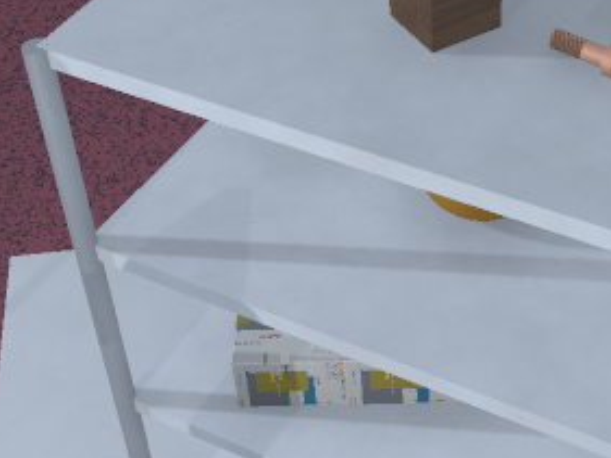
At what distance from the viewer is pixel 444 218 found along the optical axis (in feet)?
2.597

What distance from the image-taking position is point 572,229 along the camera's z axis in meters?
0.589

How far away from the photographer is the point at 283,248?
78.3cm

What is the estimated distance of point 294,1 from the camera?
724 millimetres

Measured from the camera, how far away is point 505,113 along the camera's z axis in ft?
2.103

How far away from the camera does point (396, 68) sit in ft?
2.210
